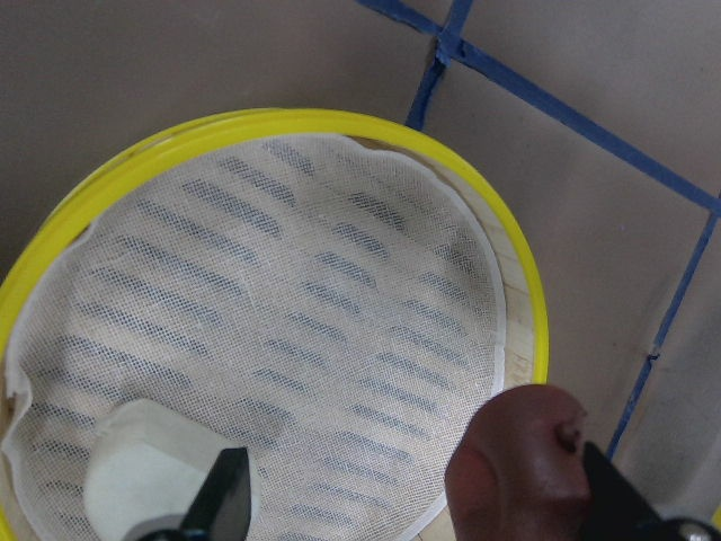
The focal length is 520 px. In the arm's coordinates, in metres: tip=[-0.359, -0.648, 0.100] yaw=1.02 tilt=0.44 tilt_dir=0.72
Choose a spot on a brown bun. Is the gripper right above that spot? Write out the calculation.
Brown bun: at (518, 462)
Spot straight below the gripper: (317, 364)
Error right in the picture ≈ 0.020 m
Error up in the picture ≈ 0.009 m, after correcting for the viewing angle (in raw pixels, the point is below the landing spot)
Picture right, in the arm's axes = (cos(yaw), sin(yaw)) = (cos(1.02), sin(1.02)) = (0.523, 0.852)
Picture up, in the arm's axes = (-sin(yaw), cos(yaw)) = (-0.852, 0.523)
Move = error right × picture right + error up × picture up = 0.020 × (0.523, 0.852) + 0.009 × (-0.852, 0.523) = (0.003, 0.022) m
Goal = tip + move = (-0.359, -0.648) + (0.003, 0.022) = (-0.356, -0.626) m
Length of the move = √(0.003² + 0.022²) = 0.022 m
Lined up (within 0.02 m)? 0.022 ≥ 0.02, so no
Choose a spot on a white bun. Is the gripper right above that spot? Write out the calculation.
White bun: at (148, 473)
Spot straight below the gripper: (317, 364)
Error right in the picture ≈ -0.074 m
Error up in the picture ≈ -0.029 m
Picture right, in the arm's axes = (cos(yaw), sin(yaw)) = (cos(1.02), sin(1.02)) = (0.523, 0.852)
Picture up, in the arm's axes = (-sin(yaw), cos(yaw)) = (-0.852, 0.523)
Move = error right × picture right + error up × picture up = -0.074 × (0.523, 0.852) + (-0.029) × (-0.852, 0.523) = (-0.014, -0.078) m
Goal = tip + move = (-0.359, -0.648) + (-0.014, -0.078) = (-0.373, -0.726) m
Length of the move = √((-0.014)² + (-0.078)²) = 0.079 m
Lined up (within 0.02 m)? 0.079 ≥ 0.02, so no
